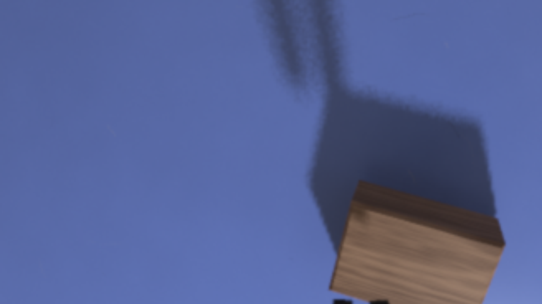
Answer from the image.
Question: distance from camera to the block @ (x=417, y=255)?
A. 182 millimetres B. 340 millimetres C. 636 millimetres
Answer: A.

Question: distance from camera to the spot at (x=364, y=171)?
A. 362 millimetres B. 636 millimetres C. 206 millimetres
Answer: C.

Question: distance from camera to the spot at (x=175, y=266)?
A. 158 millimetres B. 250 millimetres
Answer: B.

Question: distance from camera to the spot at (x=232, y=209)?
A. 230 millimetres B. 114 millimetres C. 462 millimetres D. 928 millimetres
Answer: A.

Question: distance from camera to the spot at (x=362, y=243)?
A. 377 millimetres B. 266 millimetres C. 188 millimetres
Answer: C.

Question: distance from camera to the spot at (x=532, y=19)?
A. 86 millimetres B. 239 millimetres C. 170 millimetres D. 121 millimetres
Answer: C.

